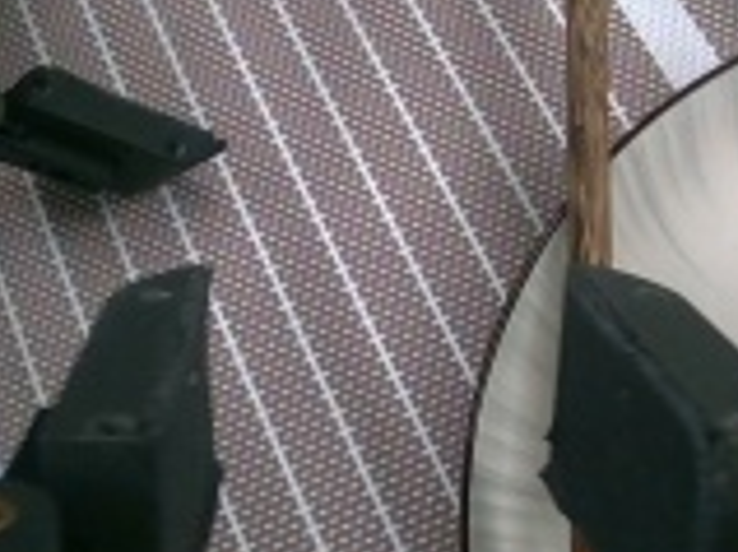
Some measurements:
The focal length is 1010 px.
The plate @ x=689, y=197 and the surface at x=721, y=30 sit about 5.0 centimeters from each other.
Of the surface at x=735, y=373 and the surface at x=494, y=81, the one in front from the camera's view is the surface at x=735, y=373.
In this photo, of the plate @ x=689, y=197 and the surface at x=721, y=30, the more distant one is the surface at x=721, y=30.
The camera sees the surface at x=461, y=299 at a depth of 19.6 centimeters.
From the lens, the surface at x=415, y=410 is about 18.9 centimeters away.
